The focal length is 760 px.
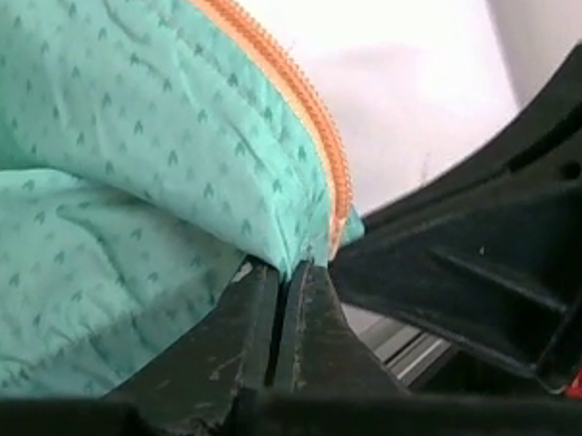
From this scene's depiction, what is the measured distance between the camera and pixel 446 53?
0.622 meters

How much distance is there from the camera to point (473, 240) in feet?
0.716

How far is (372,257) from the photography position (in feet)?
0.698

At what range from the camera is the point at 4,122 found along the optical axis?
15.5 centimetres

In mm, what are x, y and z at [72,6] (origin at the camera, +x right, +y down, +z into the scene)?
(-43, -42, 151)

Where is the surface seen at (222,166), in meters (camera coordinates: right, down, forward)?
(-0.012, -0.009, 0.133)

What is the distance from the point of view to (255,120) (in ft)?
0.444

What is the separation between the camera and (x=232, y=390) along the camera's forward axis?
8.3 centimetres

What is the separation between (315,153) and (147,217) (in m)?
0.033

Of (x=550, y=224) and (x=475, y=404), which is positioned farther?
(x=550, y=224)

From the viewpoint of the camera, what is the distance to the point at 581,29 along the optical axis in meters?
0.721

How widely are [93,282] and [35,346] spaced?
0.60 inches

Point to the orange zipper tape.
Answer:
(251, 35)

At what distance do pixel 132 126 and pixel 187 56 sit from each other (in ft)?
0.054

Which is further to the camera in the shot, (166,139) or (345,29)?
(345,29)

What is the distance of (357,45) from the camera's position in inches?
20.14

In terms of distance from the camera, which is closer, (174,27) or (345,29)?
(174,27)

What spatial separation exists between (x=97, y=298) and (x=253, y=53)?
54 mm
